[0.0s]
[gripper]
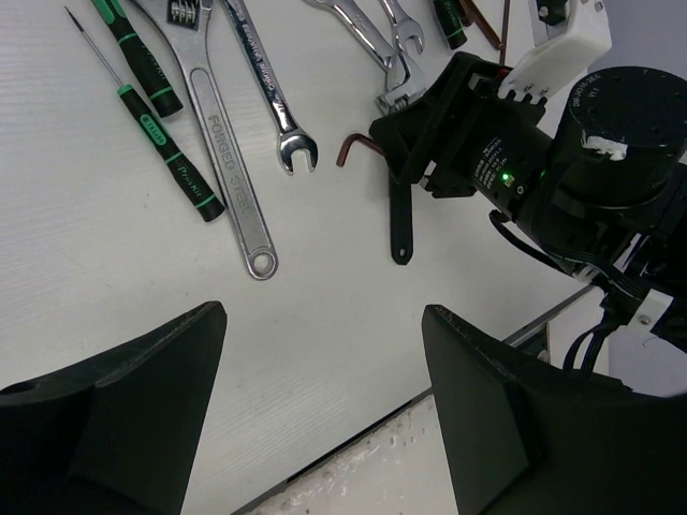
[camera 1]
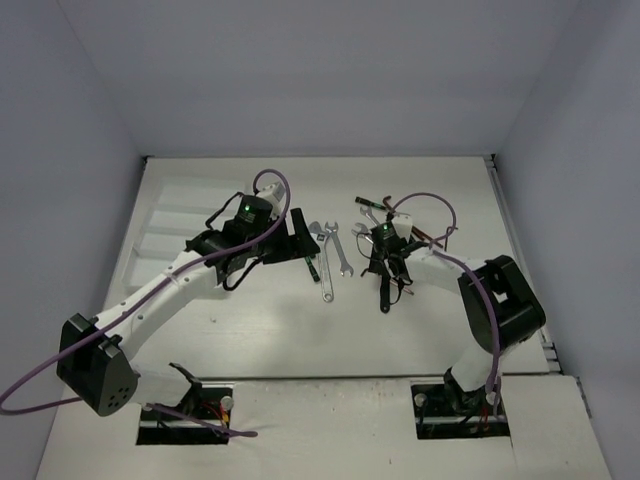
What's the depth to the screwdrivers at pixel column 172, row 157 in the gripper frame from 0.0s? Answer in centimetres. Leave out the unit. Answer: 27.3
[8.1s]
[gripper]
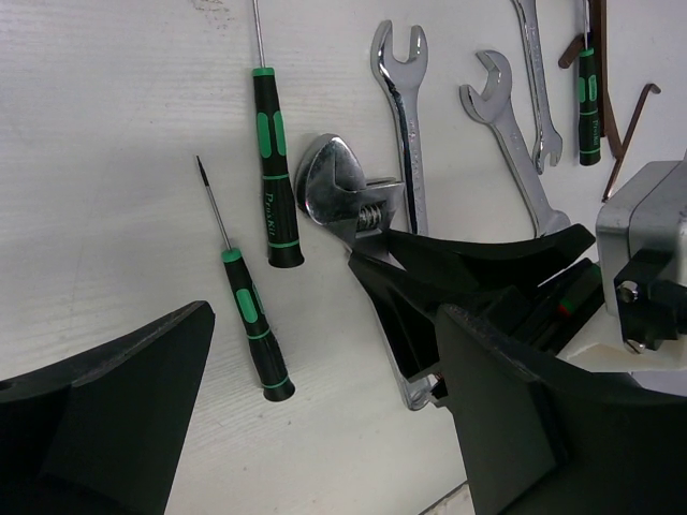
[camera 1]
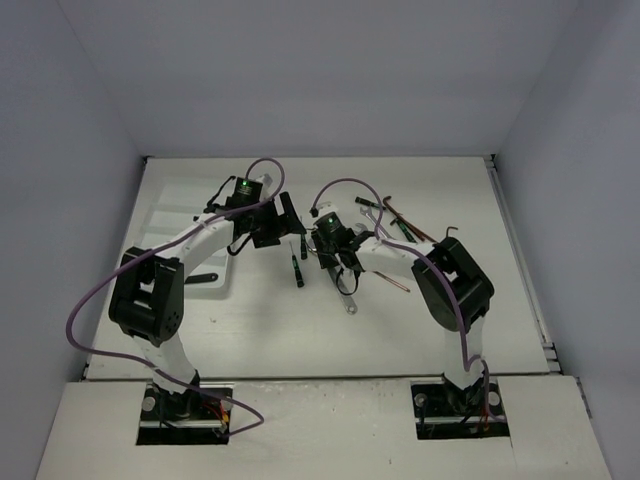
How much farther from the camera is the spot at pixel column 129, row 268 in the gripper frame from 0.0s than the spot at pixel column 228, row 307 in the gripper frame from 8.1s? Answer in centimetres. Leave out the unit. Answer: 5.2
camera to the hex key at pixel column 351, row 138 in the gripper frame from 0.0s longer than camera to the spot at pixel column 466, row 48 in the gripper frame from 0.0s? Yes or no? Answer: No
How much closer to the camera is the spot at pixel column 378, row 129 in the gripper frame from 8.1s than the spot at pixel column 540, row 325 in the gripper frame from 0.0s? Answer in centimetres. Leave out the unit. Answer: 32.7
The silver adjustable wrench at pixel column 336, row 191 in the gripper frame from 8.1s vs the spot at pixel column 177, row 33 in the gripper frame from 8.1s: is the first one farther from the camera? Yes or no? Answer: Yes
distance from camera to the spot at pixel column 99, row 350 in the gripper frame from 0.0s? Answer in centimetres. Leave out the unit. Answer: 27.4
